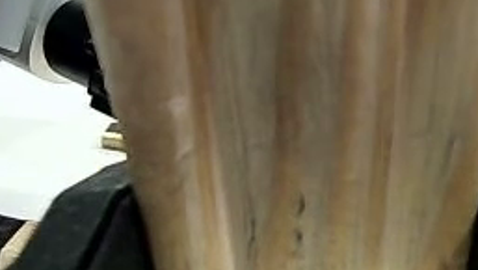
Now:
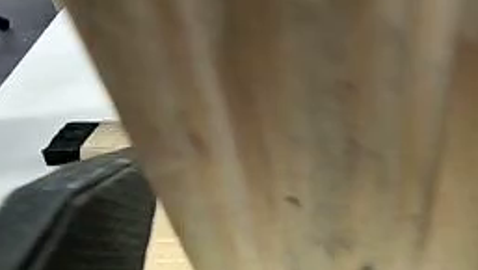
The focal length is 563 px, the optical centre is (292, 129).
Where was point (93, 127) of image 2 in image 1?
[18, 225]
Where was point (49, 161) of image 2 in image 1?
out of view
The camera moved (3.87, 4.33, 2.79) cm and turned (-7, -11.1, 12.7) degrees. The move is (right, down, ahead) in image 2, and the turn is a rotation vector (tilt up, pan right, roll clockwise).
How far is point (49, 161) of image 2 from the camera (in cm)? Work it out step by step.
Same point in image 1: out of view, so can't triangulate
Depth ≈ 33.6 cm
